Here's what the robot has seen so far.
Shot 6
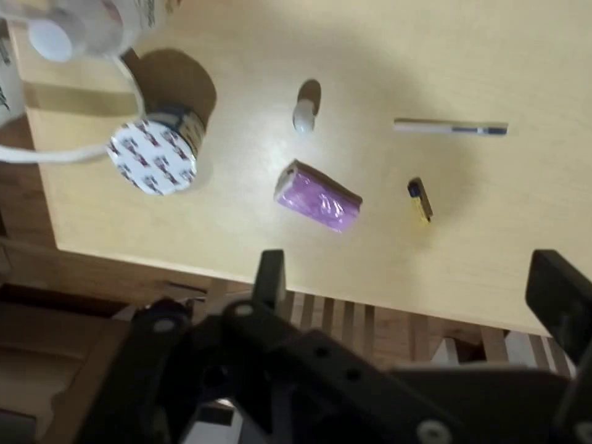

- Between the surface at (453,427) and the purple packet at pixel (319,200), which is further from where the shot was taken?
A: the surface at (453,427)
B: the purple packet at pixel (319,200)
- B
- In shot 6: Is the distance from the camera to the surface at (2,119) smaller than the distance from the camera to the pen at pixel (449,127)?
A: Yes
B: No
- B
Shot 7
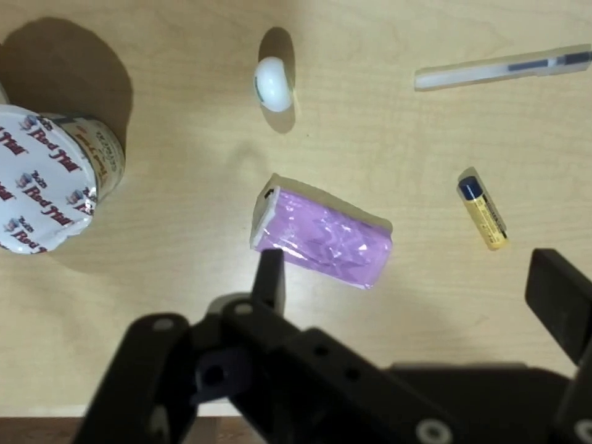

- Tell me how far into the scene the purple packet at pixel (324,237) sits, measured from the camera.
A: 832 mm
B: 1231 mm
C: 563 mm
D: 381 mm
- D
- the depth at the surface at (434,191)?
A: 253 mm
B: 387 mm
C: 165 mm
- B
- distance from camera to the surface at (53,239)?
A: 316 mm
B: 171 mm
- A
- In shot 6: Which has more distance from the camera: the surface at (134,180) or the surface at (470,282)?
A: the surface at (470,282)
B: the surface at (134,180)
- A
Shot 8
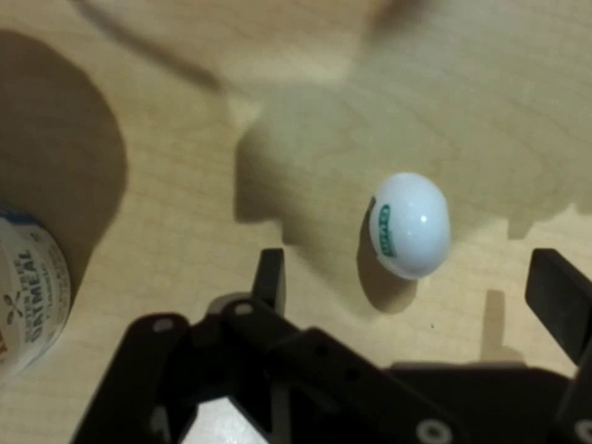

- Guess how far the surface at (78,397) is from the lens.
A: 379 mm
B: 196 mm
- B
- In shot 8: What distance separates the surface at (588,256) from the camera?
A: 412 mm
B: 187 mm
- B
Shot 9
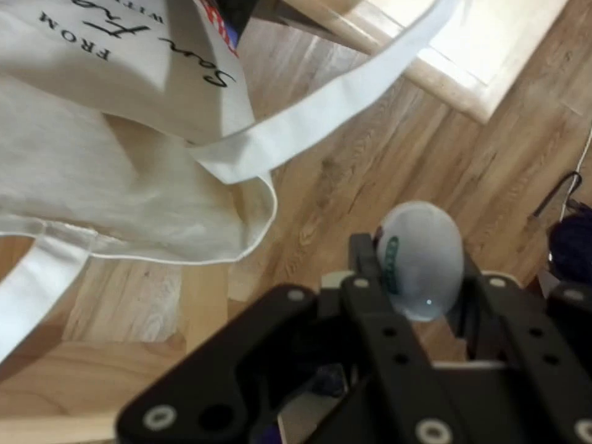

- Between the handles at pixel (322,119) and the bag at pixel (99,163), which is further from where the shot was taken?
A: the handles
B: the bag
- B
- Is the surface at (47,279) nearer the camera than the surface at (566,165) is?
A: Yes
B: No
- A
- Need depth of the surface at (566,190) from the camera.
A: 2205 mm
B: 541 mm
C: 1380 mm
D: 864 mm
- C
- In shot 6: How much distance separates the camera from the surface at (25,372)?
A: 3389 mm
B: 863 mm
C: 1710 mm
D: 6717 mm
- C
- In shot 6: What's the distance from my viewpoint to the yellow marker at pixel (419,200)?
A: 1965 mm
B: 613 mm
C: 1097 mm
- B
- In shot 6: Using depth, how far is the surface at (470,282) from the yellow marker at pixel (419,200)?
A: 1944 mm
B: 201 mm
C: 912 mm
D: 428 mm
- B
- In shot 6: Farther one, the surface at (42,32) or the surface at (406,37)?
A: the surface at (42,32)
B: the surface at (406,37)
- B
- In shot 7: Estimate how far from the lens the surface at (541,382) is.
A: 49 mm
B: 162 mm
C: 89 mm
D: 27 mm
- C
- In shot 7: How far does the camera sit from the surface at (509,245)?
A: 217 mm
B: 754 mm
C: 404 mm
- C
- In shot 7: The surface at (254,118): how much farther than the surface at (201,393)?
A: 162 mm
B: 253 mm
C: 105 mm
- B
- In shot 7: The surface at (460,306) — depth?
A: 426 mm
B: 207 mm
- A
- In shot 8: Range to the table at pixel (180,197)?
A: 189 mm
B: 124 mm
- A
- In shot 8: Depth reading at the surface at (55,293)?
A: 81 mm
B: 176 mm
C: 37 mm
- B
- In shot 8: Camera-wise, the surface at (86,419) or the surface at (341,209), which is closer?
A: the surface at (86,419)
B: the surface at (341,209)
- A
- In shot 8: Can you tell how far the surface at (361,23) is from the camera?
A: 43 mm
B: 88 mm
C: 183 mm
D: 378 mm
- C
